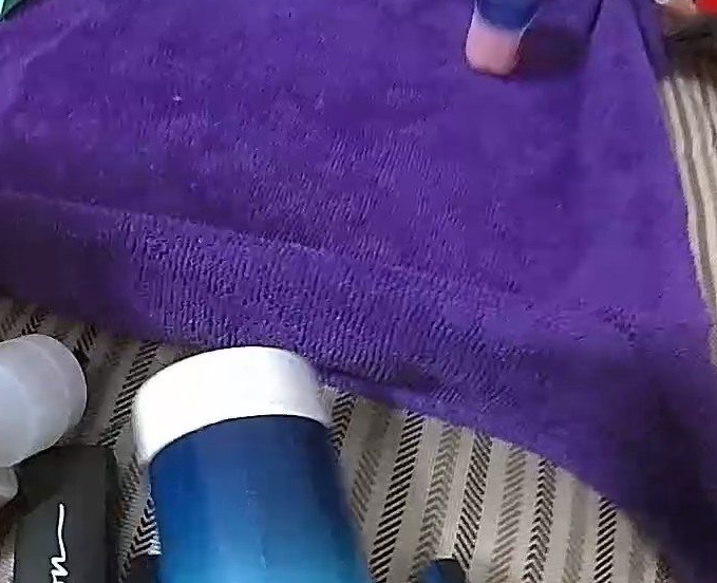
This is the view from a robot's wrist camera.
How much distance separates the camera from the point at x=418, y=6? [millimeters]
240 millimeters

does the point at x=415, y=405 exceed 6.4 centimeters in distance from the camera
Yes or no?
Yes

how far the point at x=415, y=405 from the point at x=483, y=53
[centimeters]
13 centimeters

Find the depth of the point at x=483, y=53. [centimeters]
21 centimeters

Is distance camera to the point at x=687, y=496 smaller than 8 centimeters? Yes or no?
No

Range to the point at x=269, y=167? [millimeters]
179 millimeters

